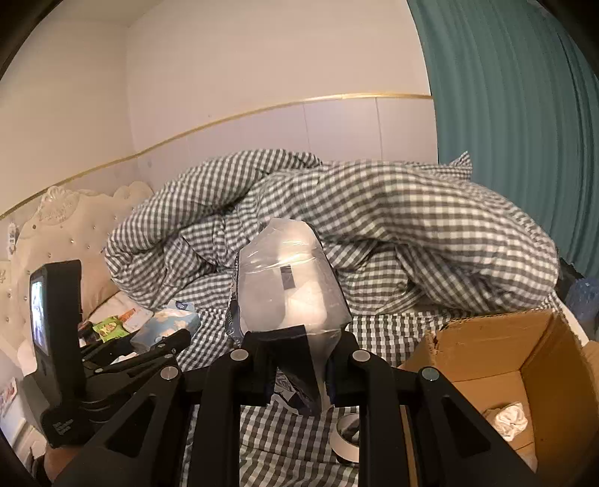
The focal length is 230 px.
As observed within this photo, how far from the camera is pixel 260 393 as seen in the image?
0.222ft

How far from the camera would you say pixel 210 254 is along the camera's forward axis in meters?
0.598

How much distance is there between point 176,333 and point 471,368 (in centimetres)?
41.5

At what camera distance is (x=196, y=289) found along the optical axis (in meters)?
0.589

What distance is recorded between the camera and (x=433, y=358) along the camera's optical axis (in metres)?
0.209

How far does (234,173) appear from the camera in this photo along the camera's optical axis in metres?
0.539

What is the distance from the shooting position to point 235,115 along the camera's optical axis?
117.7cm

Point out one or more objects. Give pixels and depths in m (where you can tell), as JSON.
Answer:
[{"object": "box", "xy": [498, 345]}, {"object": "pouch", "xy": [290, 285], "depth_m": 0.102}]

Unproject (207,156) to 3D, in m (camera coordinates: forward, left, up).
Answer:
(1.327, 0.600, 0.619)

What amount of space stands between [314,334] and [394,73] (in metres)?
1.365

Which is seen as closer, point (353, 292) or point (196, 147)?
point (353, 292)

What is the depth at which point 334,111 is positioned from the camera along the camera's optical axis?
1074mm

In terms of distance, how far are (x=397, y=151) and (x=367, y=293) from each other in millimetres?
978

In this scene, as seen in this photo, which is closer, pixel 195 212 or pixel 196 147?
pixel 195 212

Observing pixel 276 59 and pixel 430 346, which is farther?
pixel 276 59

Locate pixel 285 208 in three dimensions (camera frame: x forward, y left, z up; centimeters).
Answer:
(45.0, 2.9, 8.5)

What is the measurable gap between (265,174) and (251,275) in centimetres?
50.6

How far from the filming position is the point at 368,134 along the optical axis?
3.610 ft
